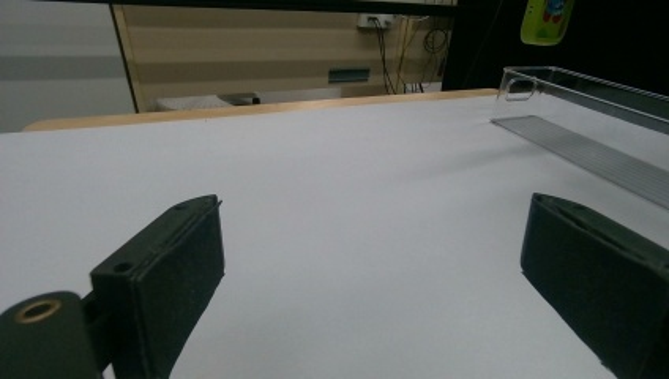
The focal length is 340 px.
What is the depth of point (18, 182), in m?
0.28
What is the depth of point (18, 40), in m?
1.06
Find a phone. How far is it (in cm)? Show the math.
Position in the image: (549, 33)
Endpoints: (523, 22), (567, 22)
Size in the image = 567 − 523 = 44 px
Real size ≈ 4.7 cm
Depth = focal length × real size / size in the image = 340 × 4.7 / 44 = 36.3 cm
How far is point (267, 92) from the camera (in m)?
1.51
